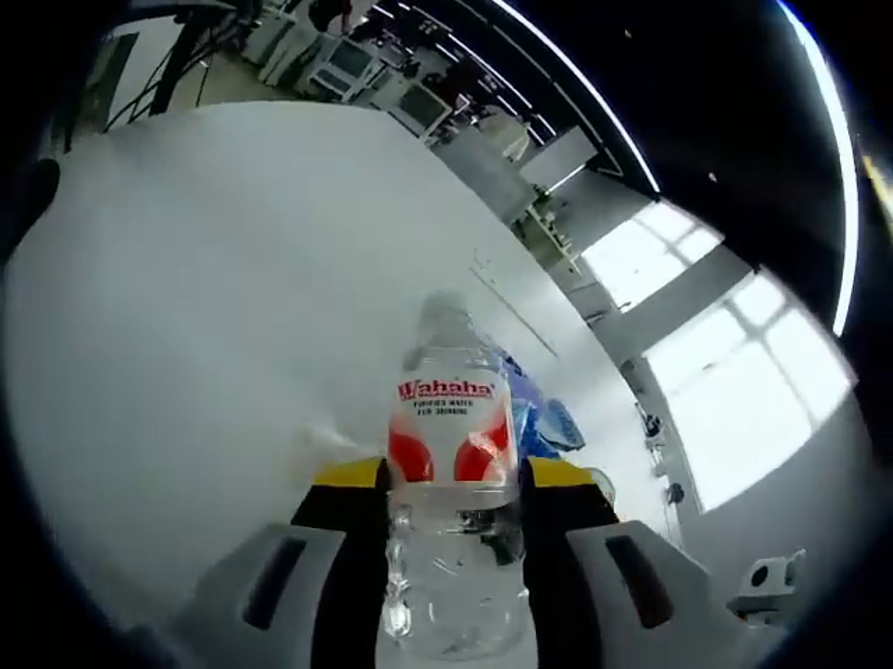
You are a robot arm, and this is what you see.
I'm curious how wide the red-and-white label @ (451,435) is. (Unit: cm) 4.4 cm
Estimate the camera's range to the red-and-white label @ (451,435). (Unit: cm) 9.5 cm
